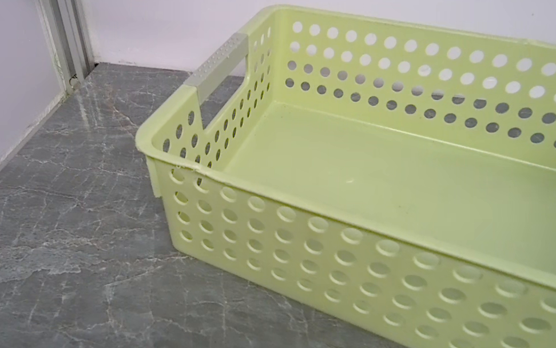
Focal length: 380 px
Tell me how far it is between the pale green perforated basket at <423, 284> and pixel <98, 21>.
A: 0.299 meters
B: 0.426 meters

B

How far apart, point to point, are pixel <421, 212> and pixel <521, 70>?
A: 0.170 meters
B: 0.120 meters

B

How far into the scene is the pale green perforated basket at <423, 284>, counting from the camera?
A: 0.291 meters
B: 0.466 meters
C: 0.746 meters
D: 0.182 meters

D

camera to pixel <479, 292> distance pls
A: 0.173 meters
B: 0.369 meters
C: 0.791 meters

A

In terms of distance to the camera, which is greater: pixel <117, 215> or pixel <521, 70>?
A: pixel <521, 70>
B: pixel <117, 215>

A

At what distance from the camera does pixel <286, 25> appear?
A: 0.343 meters
B: 0.120 meters
C: 0.580 meters
D: 0.203 meters

A

